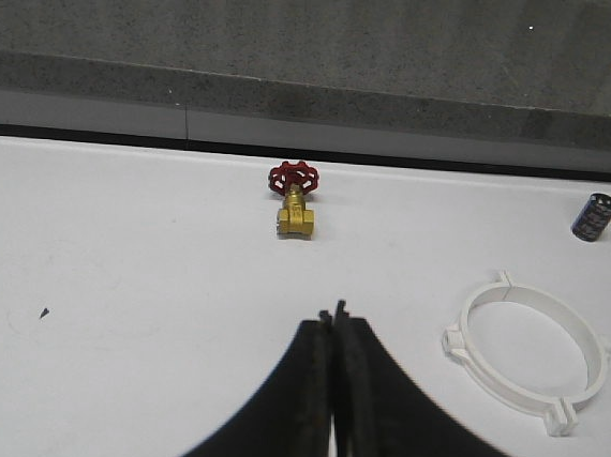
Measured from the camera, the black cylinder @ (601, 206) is 55.5 centimetres away.
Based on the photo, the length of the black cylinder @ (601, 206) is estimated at 5.4 centimetres.
